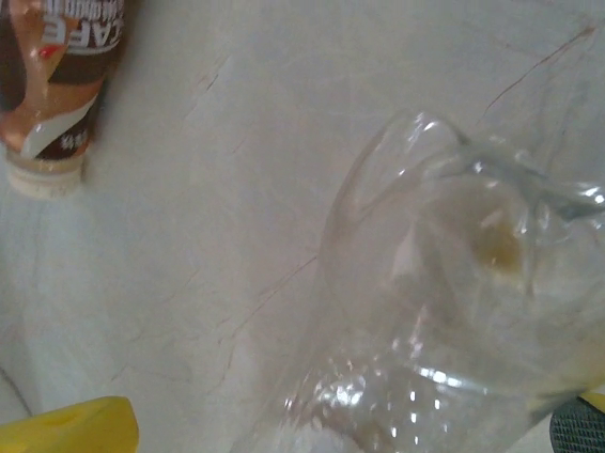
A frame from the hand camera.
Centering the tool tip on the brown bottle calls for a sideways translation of 0.106 m left.
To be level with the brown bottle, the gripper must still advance 0.106 m.
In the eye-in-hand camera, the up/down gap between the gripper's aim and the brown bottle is 0.076 m up.
